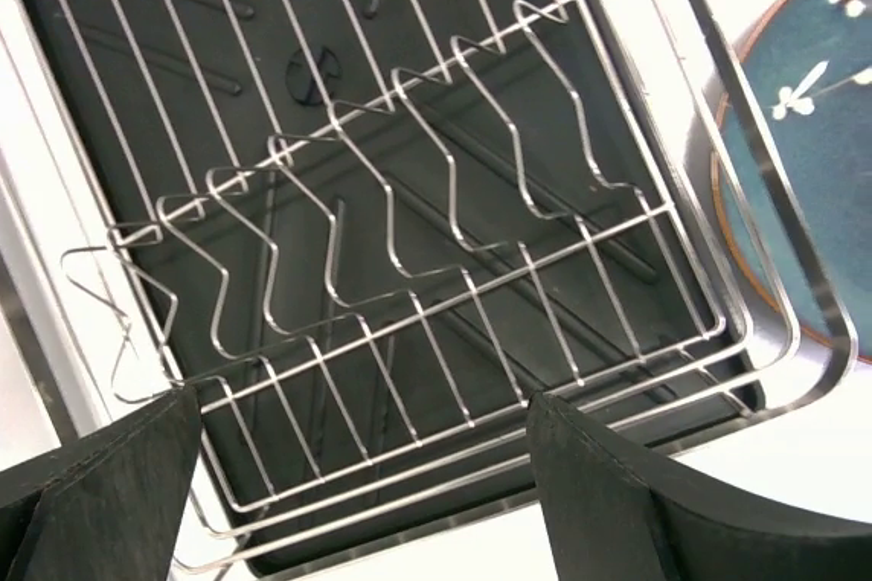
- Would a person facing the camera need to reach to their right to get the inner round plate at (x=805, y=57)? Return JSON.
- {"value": "no"}
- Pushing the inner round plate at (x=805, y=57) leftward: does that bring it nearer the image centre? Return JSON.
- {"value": "yes"}
